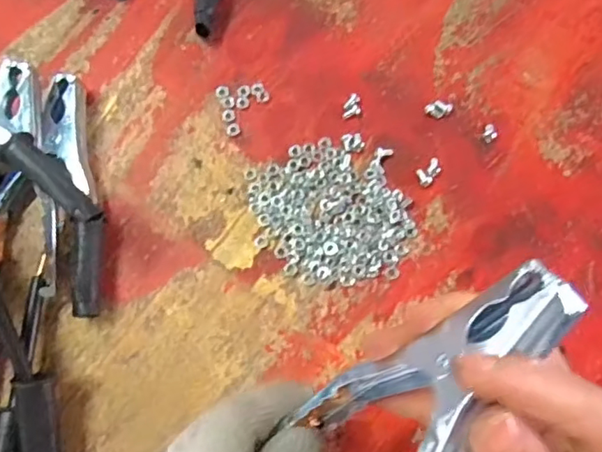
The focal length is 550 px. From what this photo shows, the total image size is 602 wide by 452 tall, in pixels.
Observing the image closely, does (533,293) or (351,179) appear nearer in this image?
(533,293)

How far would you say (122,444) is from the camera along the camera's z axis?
314 mm

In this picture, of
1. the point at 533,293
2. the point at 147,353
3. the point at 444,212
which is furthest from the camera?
the point at 444,212

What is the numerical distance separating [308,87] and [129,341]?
0.659ft

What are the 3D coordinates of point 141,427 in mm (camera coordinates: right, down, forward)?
(-93, 117, 315)

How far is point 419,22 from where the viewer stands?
1.280 ft

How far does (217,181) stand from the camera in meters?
0.353

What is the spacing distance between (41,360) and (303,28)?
0.276m

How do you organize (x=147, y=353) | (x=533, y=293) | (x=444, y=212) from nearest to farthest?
(x=533, y=293)
(x=147, y=353)
(x=444, y=212)

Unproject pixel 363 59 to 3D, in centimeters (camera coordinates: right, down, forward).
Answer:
(4.2, -11.5, 38.0)

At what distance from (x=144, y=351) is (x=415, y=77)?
0.252 m

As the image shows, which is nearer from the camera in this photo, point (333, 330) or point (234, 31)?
point (333, 330)

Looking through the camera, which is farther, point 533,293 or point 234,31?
point 234,31

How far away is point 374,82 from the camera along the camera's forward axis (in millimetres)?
375

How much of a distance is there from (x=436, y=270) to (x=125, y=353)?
19.6 centimetres

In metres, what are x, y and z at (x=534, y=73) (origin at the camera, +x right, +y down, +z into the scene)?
(0.159, -0.105, 0.386)

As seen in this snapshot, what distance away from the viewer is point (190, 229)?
344mm

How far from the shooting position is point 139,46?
1.223 feet

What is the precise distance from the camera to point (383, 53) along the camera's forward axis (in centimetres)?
38.2

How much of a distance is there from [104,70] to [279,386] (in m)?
0.248

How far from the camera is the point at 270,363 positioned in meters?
0.328

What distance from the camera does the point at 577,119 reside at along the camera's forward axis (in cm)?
38.0

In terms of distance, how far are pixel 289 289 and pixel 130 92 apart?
0.170 metres
